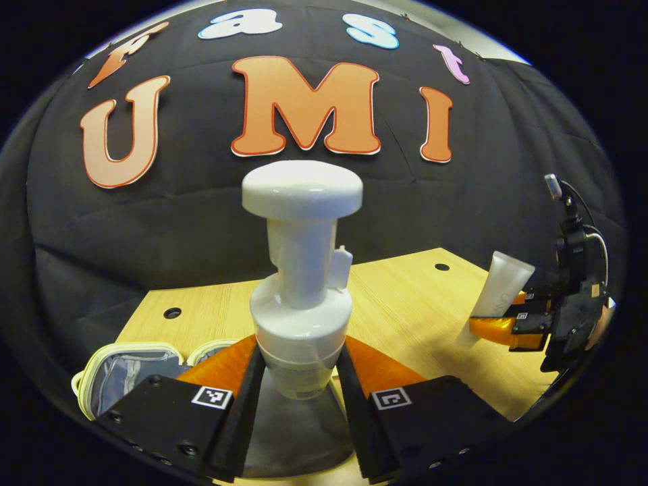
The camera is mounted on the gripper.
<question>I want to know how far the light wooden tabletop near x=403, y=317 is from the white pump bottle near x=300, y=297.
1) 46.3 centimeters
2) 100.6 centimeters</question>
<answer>1</answer>
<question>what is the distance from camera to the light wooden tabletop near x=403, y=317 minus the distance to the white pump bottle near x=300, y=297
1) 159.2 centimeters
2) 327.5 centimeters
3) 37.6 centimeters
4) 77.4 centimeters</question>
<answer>3</answer>
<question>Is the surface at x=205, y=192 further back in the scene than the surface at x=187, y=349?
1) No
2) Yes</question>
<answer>2</answer>
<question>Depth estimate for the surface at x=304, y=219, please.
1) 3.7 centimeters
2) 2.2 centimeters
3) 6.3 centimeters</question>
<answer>3</answer>
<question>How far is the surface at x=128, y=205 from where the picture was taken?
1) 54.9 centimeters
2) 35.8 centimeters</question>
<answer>2</answer>
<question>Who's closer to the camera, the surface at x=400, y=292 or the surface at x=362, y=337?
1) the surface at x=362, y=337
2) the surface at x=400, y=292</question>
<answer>1</answer>
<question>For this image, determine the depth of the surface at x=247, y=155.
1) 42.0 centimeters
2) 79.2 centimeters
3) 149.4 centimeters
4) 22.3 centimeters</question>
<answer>1</answer>
